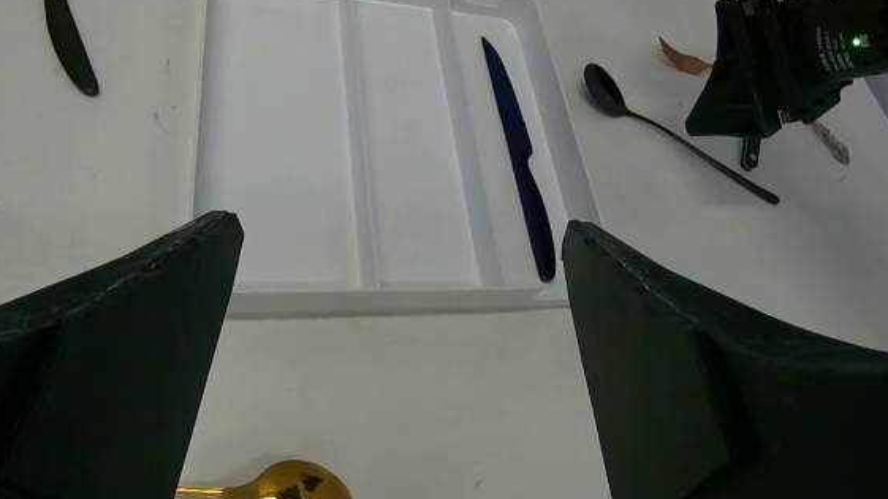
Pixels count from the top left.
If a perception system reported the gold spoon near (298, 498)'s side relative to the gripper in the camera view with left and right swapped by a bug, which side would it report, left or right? right
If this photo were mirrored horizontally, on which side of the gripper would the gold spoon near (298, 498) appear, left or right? right
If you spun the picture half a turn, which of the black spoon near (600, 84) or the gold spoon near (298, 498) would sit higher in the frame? the gold spoon
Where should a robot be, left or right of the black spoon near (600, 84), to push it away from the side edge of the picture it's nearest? right
